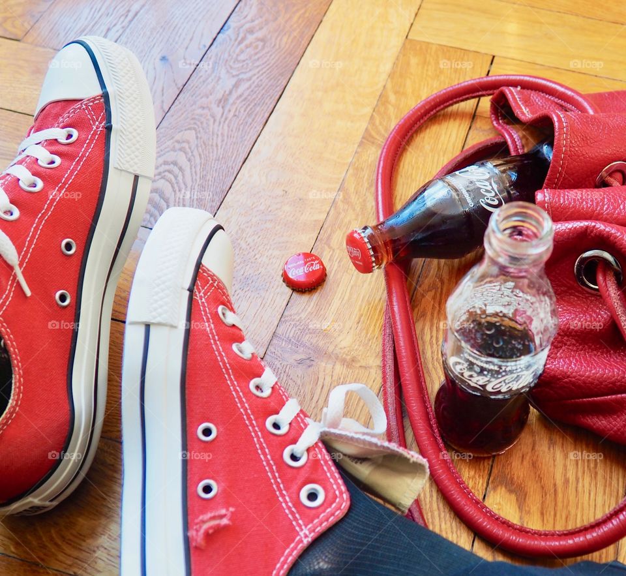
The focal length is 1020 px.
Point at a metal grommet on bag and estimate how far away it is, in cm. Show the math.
Pixel: (591, 267)
Edges: (574, 273), (619, 262)
Size in the image = √((619 − 574)² + (273 − 262)²) = 46 px
Actual size ≈ 2.9 cm
Distance from the camera = focal length × actual size / size in the image = 1020 × 2.9 / 46 = 64.3 cm
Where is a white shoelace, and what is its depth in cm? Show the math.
Pixel: (328, 413)
Edges: (218, 311), (377, 435)
Size in the image = √((377 − 218)² + (435 − 311)²) = 202 px
Actual size ≈ 12.1 cm
Distance from the camera = focal length × actual size / size in the image = 1020 × 12.1 / 202 = 61.1 cm
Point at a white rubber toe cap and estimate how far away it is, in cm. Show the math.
Pixel: (69, 77)
Edges: (34, 115), (89, 53)
Size in the image = √((89 − 34)² + (115 − 53)²) = 83 px
Actual size ≈ 5.9 cm
Distance from the camera = focal length × actual size / size in the image = 1020 × 5.9 / 83 = 72.5 cm
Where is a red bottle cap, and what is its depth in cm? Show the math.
Pixel: (360, 252)
Edges: (351, 231), (368, 273)
Size in the image = √((368 − 351)² + (273 − 231)²) = 45 px
Actual size ≈ 3.0 cm
Distance from the camera = focal length × actual size / size in the image = 1020 × 3.0 / 45 = 68.0 cm
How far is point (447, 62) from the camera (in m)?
0.838
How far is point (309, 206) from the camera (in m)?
0.763
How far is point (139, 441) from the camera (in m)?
0.619
